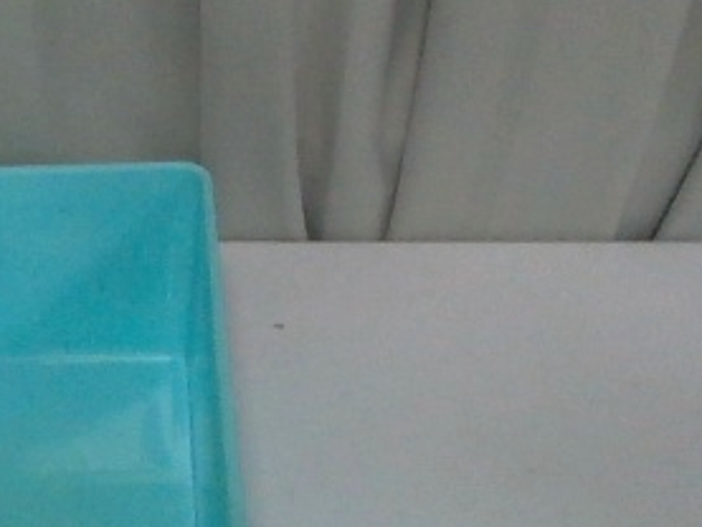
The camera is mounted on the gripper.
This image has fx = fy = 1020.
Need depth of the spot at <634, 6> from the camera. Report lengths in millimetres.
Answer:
Close to 493 millimetres.
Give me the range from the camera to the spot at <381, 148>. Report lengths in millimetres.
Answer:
It's 545 millimetres away.
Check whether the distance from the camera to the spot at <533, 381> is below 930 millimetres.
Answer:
yes
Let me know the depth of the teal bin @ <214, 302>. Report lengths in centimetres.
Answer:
Roughly 35.8 centimetres.
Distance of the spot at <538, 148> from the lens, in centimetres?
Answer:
It's 54.9 centimetres away.
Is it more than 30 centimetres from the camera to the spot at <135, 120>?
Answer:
yes
